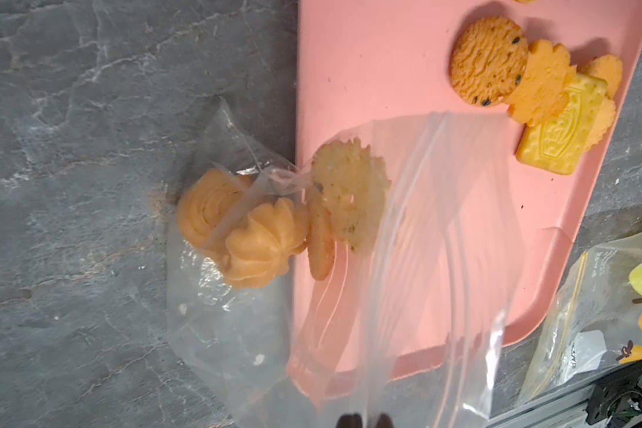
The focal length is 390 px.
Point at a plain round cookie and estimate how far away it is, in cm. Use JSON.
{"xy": [492, 47], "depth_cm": 20.1}
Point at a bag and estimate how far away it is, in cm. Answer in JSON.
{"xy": [261, 354], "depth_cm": 24.1}
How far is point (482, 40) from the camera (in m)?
0.20
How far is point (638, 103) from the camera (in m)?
0.29
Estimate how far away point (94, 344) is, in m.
0.20
